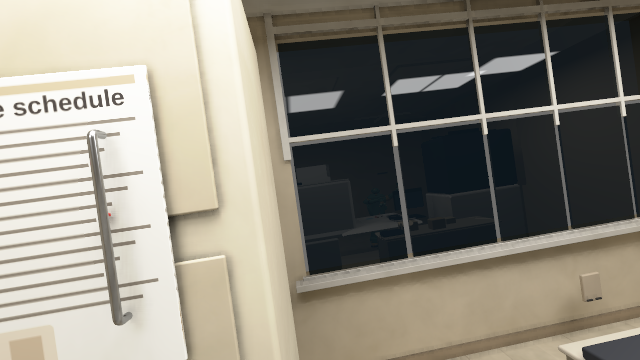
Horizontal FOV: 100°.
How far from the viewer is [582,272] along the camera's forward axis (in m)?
2.390

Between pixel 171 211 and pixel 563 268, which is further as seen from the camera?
pixel 563 268

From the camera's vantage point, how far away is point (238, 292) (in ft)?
1.954

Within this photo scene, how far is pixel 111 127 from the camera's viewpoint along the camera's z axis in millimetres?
546

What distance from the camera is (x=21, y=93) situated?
530mm

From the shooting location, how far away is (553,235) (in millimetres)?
2327

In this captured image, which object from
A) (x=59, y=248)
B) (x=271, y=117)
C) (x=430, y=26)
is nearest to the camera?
(x=59, y=248)

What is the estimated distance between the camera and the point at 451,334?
7.422 feet

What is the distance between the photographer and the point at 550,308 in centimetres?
235.5

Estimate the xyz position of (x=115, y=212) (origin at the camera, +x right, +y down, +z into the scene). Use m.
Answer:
(-0.415, 0.066, 0.545)

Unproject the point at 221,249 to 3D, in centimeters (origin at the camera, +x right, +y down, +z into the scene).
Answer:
(-21.8, 15.4, 59.3)

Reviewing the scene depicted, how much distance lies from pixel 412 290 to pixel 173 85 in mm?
2276

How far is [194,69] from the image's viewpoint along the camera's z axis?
1.895 feet

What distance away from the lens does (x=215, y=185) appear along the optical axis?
585 mm

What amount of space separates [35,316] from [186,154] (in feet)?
1.400

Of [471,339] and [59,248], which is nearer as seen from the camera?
[59,248]

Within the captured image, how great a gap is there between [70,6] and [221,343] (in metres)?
0.773

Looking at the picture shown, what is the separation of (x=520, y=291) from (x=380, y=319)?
126.3 centimetres

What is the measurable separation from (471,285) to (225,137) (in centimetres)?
246.7

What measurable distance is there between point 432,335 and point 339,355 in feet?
2.614

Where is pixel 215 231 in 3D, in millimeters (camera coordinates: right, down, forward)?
(-231, 114, 592)

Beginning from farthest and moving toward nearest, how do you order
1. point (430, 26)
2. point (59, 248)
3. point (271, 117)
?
1. point (430, 26)
2. point (271, 117)
3. point (59, 248)

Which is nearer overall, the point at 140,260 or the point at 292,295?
the point at 140,260
